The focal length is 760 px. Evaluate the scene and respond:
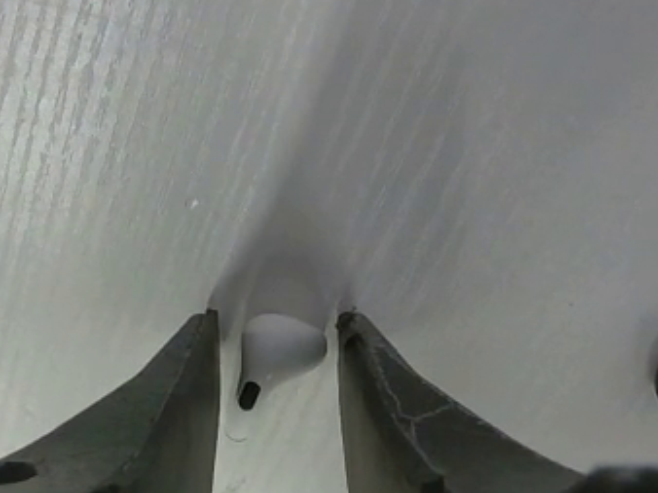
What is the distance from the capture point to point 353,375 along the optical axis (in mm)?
117

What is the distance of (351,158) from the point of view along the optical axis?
0.14 meters

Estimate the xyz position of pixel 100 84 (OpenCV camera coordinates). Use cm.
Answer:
(-4.0, -2.8, 13.1)

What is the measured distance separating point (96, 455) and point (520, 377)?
3.89 inches

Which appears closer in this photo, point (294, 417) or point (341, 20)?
point (341, 20)

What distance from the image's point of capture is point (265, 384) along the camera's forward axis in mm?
148

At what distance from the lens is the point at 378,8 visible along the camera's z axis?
0.412ft

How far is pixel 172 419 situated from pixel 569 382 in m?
0.09

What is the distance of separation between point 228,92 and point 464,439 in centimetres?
7.3

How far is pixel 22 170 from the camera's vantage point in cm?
13.7

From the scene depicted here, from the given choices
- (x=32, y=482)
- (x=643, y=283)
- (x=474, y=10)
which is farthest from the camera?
(x=643, y=283)

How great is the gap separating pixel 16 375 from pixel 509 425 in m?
0.10

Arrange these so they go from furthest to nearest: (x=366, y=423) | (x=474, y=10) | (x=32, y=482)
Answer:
(x=474, y=10)
(x=366, y=423)
(x=32, y=482)

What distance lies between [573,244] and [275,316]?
57mm

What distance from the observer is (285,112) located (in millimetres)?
133

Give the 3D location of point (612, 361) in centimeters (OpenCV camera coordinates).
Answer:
(5.6, 2.3, 15.4)

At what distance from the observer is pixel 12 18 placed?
0.414 ft

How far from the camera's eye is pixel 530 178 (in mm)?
138

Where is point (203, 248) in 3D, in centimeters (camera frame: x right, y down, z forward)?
(-2.4, 0.0, 14.4)

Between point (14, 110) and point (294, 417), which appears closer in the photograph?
point (14, 110)

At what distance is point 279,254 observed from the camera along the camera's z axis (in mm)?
144

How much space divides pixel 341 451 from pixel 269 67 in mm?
83
